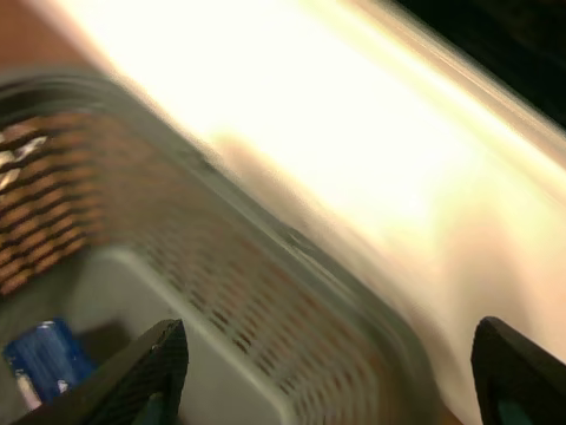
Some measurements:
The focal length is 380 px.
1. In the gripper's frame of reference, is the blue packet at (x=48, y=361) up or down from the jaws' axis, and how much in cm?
21.8 centimeters down relative to the gripper axis.
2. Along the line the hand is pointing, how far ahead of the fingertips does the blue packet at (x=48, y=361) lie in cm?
Looks like 20.3 centimeters.
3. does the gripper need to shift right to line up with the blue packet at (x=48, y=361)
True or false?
False.
